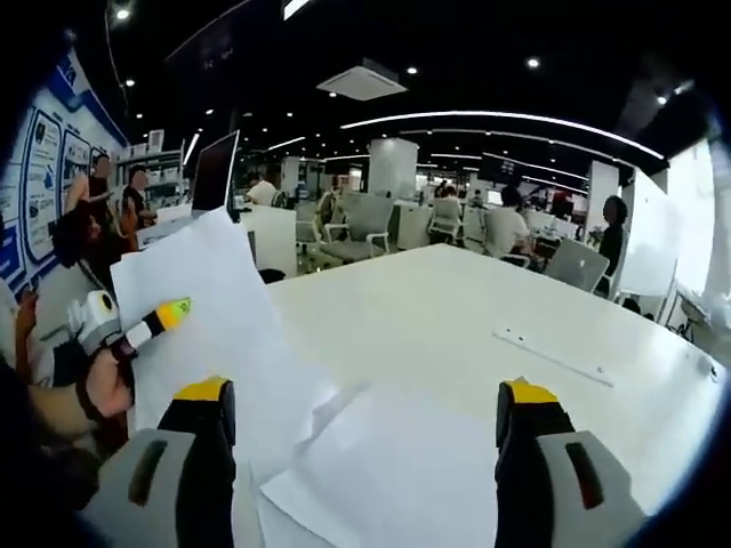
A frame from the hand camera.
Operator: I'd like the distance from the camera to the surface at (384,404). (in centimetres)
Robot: 25.8 cm
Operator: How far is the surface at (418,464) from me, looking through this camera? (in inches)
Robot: 7.1 in
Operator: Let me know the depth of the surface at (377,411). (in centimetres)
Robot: 24.7 cm
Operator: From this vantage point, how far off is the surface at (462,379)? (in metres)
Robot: 0.299 m
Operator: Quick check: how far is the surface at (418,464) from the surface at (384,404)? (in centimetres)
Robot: 8.9 cm
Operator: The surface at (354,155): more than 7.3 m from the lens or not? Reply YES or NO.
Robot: NO
